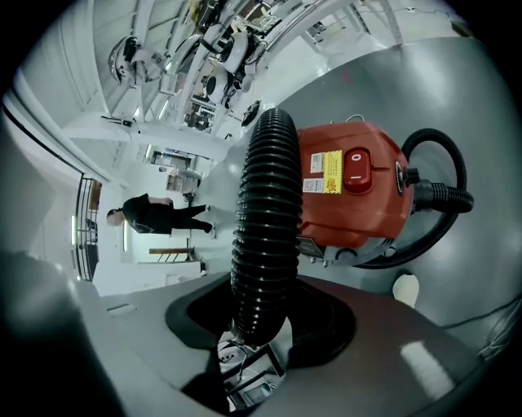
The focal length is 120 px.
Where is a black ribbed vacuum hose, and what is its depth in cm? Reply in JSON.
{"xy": [265, 252], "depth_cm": 7.2}
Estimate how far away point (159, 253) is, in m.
2.78
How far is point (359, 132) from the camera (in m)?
0.12
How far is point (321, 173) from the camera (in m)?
0.16
